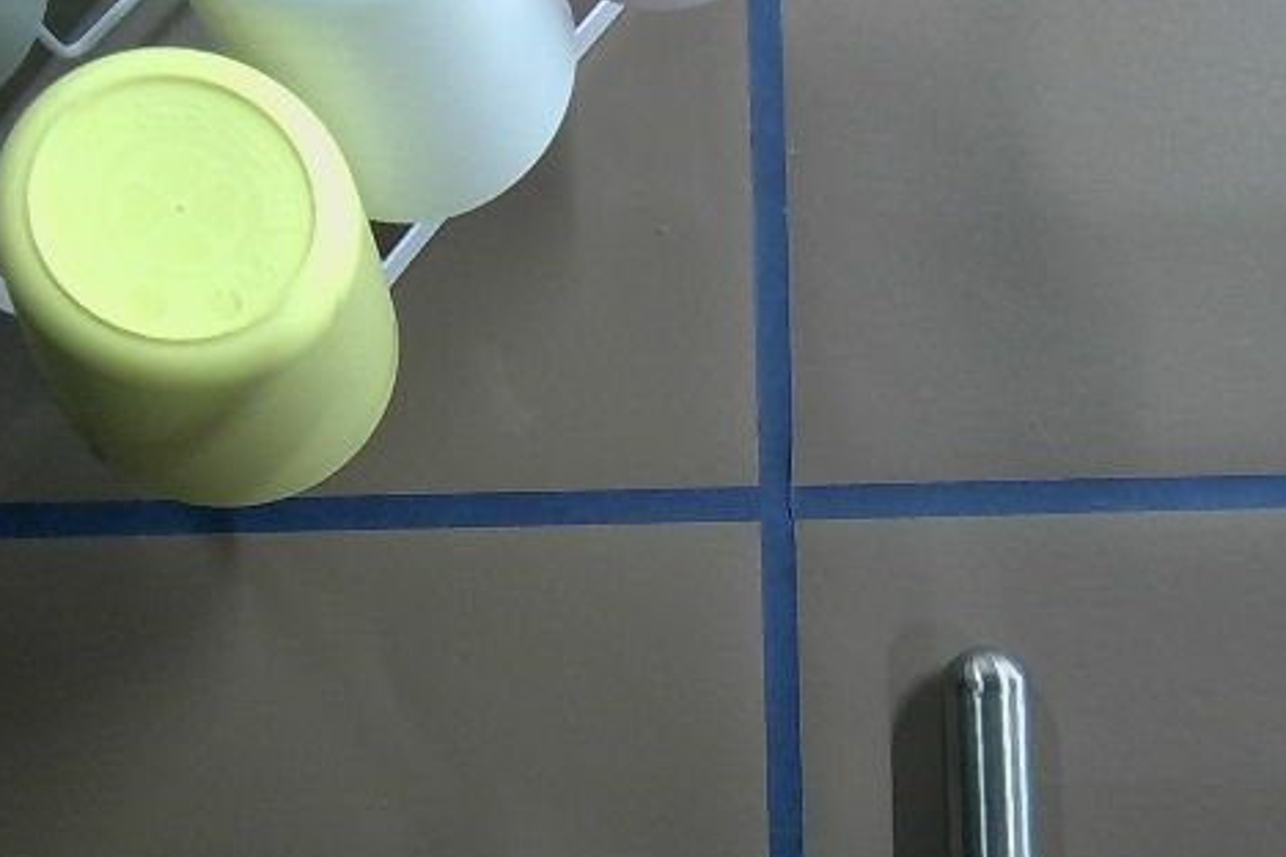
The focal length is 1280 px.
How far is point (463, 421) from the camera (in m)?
0.362
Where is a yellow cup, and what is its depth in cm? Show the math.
Position in the image: (193, 273)
Edge pixels: (26, 332), (363, 222)
Size in pixels = sqrt((363 - 26)**2 + (332 - 222)**2) = 354 px
Actual size ~ 5.7 cm
Distance from the camera = focal length * actual size / size in pixels = 1280 * 5.7 / 354 = 20.6 cm
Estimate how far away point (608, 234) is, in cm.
36.4
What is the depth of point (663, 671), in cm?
36.2
